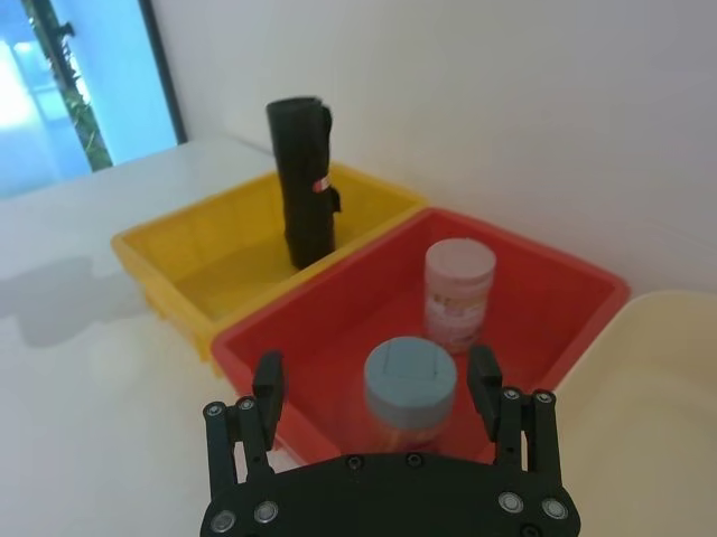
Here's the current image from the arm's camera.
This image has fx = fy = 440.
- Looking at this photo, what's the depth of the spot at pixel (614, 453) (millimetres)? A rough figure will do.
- Around 279 millimeters.
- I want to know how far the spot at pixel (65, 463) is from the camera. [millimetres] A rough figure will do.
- Around 293 millimeters.
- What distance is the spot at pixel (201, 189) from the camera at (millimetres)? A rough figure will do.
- Around 594 millimeters.
